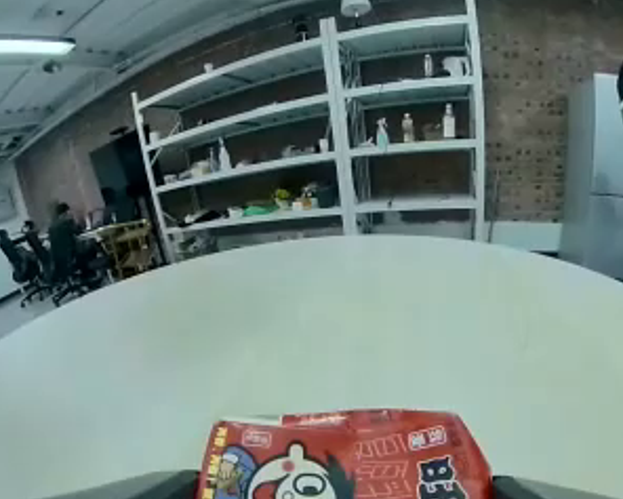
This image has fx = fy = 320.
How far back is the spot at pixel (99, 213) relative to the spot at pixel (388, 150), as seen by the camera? 196.5 cm
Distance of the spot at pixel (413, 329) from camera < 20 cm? No
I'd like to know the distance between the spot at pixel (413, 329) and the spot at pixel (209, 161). 299.4 cm
